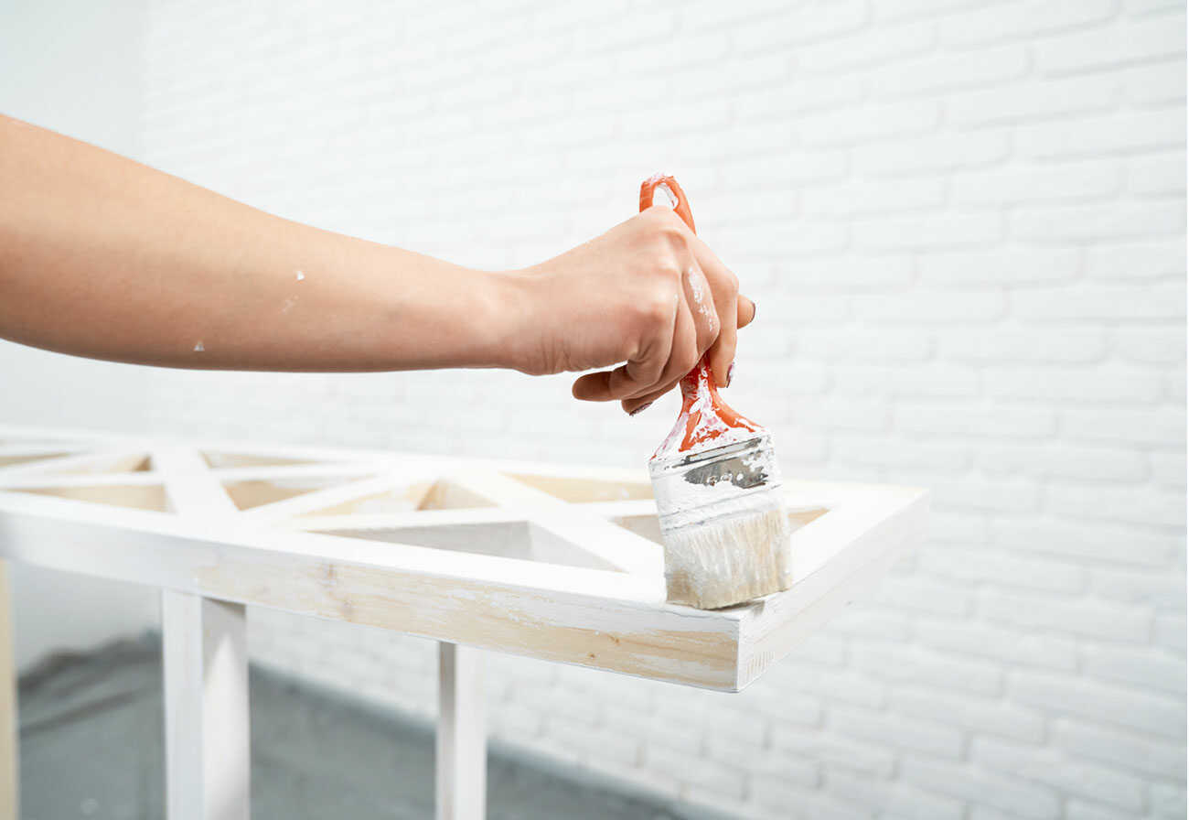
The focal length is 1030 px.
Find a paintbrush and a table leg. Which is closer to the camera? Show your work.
Paintbrush: pixel (714, 490), depth ≈ 44.7 cm
Table leg: pixel (462, 735), depth ≈ 73.5 cm
Compare the depths: 44.7 < 73.5
Closer to the camera: paintbrush
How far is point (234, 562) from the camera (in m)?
0.553
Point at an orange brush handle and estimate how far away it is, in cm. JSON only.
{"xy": [701, 373], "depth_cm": 51.9}
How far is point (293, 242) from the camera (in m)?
0.450
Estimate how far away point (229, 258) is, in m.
0.433
